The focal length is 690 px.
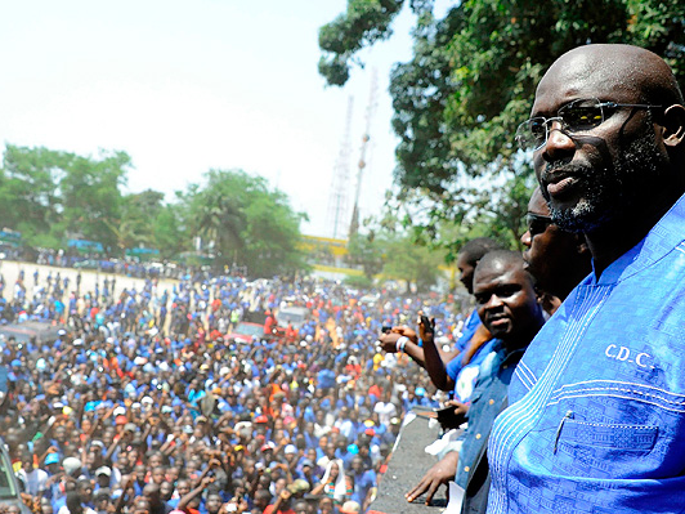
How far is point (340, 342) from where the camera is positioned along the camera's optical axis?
808 inches

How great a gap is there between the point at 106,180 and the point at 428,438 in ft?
132

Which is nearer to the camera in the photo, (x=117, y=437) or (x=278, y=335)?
(x=117, y=437)

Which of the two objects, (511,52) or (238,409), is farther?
(238,409)

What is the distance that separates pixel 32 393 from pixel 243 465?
491 centimetres

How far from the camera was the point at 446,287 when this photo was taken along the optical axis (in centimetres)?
4433

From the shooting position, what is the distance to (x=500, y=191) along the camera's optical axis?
10.8m

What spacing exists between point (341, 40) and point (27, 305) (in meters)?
14.9

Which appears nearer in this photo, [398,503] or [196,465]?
[398,503]

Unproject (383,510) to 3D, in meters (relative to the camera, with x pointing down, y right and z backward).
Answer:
(0.99, 0.16, -2.71)

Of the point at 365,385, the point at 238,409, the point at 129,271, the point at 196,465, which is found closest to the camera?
the point at 196,465

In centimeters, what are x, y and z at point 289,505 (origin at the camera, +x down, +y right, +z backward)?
(241, -52, -667)

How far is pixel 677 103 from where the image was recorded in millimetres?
1039

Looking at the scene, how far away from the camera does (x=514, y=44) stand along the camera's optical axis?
7.71m

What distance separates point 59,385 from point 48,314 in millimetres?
9859

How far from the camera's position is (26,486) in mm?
7590

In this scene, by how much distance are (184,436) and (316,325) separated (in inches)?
523

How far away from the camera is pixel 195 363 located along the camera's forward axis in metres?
13.8

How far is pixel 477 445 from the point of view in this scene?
7.33 feet

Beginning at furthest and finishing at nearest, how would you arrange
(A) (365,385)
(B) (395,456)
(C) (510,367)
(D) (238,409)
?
(A) (365,385), (D) (238,409), (B) (395,456), (C) (510,367)

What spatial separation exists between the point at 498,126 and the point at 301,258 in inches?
1520

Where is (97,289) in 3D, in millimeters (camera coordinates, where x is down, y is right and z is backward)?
(1140, -8683, -24112)

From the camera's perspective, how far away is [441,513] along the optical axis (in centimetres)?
272
